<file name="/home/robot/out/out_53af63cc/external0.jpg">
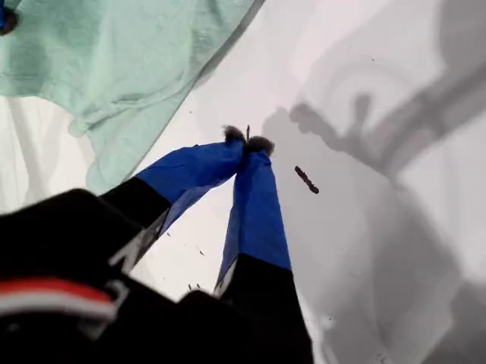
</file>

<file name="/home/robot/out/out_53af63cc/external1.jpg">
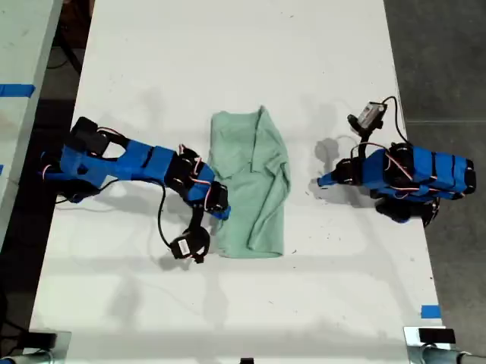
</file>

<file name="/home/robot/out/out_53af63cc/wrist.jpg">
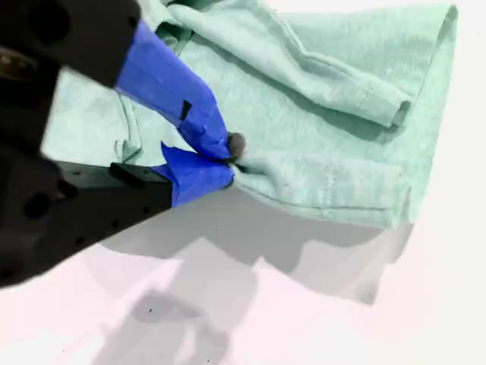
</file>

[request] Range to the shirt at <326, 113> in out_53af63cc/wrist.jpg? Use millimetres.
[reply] Approximately 163 mm.
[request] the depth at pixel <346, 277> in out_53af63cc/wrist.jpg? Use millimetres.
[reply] Roughly 152 mm.
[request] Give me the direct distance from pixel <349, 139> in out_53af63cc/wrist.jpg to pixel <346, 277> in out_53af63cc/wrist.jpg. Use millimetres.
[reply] Approximately 71 mm.
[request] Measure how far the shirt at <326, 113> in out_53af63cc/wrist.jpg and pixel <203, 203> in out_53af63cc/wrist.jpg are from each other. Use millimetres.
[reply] Straight line: 91 mm.
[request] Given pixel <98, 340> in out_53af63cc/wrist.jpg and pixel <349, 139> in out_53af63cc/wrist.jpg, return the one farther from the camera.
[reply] My answer is pixel <98, 340> in out_53af63cc/wrist.jpg.
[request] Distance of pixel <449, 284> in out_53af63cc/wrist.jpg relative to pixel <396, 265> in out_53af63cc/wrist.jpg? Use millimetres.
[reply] roughly 20 mm
